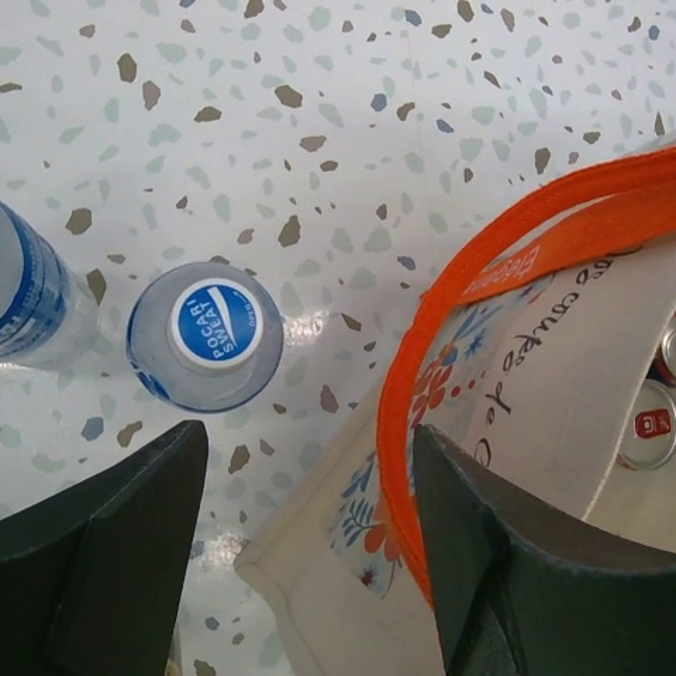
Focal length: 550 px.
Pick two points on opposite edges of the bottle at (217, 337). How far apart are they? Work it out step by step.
Actual span ≈ 5.9 cm
Edges: (127, 337), (282, 337)
Span in pixels = 282 - 127 = 155 px
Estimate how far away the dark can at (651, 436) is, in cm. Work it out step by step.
Actual span ≈ 4.9 cm
Edges: (641, 469), (667, 389)
Span in pixels = √((667 - 641)² + (469 - 389)²) = 84 px
Depth = focal length × actual span / span in pixels = 550 × 4.9 / 84 = 32.1 cm
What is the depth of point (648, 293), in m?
0.188
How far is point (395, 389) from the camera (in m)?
0.272
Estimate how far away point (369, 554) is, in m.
0.268
